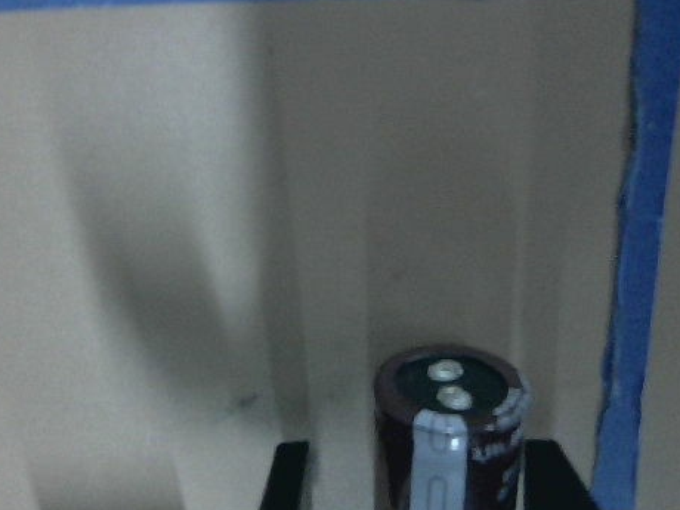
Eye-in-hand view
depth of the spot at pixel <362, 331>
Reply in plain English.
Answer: From where the picture was taken, the spot at pixel <362, 331> is about 150 millimeters away.
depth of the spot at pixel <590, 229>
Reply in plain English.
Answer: From where the picture was taken, the spot at pixel <590, 229> is about 138 millimeters away.
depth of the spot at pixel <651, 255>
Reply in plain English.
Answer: From where the picture was taken, the spot at pixel <651, 255> is about 139 millimeters away.
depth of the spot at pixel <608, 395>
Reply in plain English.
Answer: From where the picture was taken, the spot at pixel <608, 395> is about 152 millimeters away.
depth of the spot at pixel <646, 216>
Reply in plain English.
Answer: From where the picture was taken, the spot at pixel <646, 216> is about 136 millimeters away.
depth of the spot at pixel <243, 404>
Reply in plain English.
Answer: From where the picture was taken, the spot at pixel <243, 404> is about 158 millimeters away.
